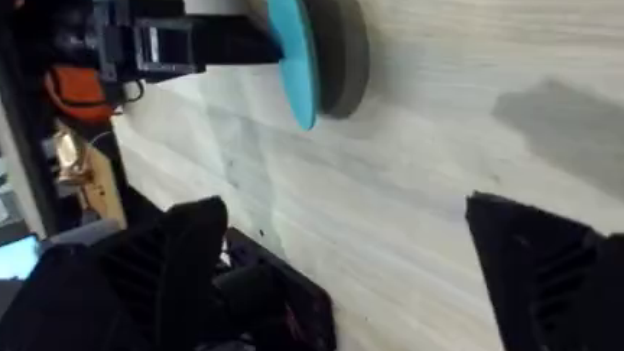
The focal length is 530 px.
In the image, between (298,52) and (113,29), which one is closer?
(298,52)

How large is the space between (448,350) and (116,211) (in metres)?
1.253

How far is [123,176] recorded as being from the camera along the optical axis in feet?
4.514

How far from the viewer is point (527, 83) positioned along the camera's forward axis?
251mm

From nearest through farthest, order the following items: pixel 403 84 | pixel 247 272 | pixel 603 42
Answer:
pixel 603 42 → pixel 403 84 → pixel 247 272

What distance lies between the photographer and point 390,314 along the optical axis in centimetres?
41.6

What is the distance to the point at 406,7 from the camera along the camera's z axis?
30.2 cm

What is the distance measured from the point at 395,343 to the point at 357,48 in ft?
0.772

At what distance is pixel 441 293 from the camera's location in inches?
14.02

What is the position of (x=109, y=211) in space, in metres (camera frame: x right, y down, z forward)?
(-0.569, 0.101, 1.525)

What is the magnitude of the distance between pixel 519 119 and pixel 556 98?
0.024 m

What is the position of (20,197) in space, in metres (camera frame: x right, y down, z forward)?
(-1.397, 0.104, 2.632)

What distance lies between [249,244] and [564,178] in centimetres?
40.5

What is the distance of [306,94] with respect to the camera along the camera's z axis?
0.363 meters

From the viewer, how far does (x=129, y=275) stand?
0.160m

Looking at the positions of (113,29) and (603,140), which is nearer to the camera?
(603,140)

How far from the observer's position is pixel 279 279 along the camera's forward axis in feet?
1.786

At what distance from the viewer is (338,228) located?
44.1 cm

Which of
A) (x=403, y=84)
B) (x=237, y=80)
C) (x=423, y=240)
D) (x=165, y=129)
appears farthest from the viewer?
(x=165, y=129)

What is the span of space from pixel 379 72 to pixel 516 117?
0.104 metres

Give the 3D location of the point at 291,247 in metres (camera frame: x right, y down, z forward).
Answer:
(-0.020, 0.072, 0.529)

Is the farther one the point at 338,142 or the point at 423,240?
the point at 338,142

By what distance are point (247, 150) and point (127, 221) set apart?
0.966 metres
